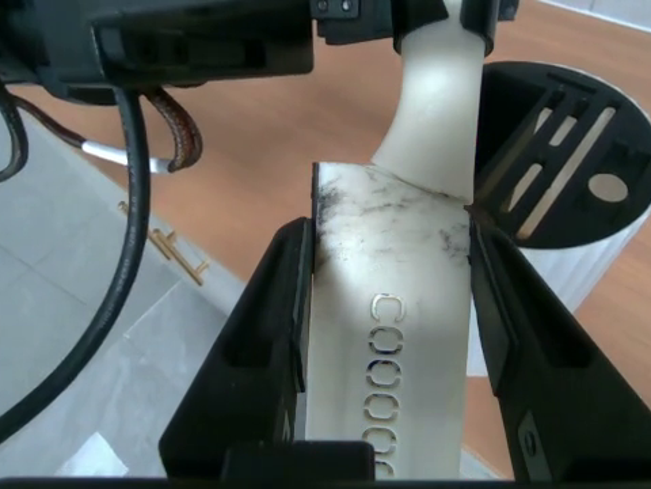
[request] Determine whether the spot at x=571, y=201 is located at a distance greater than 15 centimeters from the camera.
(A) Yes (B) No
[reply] A
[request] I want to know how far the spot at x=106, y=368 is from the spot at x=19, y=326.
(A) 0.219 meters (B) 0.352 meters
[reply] B
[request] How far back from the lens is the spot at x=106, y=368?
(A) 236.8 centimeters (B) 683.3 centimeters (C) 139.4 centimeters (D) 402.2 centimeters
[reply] C
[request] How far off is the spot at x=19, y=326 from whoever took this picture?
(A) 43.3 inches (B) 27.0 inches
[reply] A
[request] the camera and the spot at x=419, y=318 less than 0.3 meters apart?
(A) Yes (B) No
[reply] A
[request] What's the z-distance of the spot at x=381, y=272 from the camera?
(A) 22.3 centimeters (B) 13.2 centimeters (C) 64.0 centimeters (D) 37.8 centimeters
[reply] B
